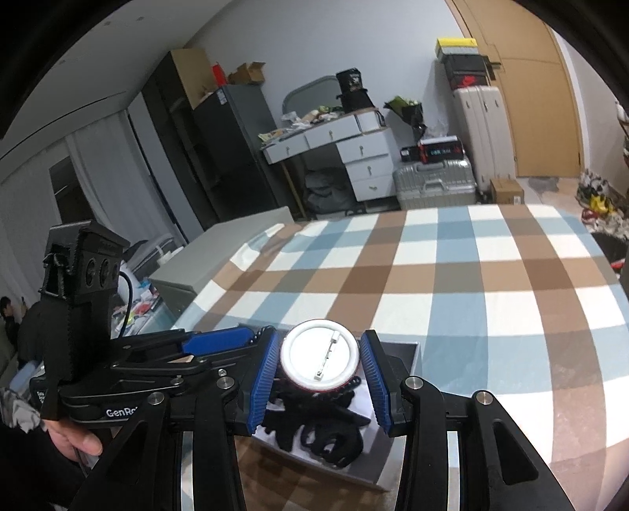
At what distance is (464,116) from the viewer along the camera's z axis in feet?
3.353

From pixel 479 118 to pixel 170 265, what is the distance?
1.652m

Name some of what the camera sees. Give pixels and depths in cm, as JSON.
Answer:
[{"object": "round white pin badge", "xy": [319, 362], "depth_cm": 11.8}]

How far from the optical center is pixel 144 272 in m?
1.309

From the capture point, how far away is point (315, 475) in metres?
0.141

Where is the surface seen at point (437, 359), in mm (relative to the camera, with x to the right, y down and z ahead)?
(107, 80, 194)

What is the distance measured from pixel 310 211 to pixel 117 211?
259.2 cm

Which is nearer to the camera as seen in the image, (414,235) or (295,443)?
(295,443)

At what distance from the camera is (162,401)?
0.195 feet

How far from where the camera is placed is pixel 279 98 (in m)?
1.802

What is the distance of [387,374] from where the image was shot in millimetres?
81

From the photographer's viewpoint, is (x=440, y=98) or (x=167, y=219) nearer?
(x=440, y=98)

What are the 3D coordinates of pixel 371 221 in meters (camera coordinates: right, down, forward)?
(0.106, -0.109, 0.493)

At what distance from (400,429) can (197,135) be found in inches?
105.54

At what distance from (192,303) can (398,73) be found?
200.7 centimetres

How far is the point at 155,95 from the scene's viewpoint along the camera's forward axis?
5.552 feet

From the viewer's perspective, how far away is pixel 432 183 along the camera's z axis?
3.850ft

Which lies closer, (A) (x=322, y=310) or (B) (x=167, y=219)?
(A) (x=322, y=310)
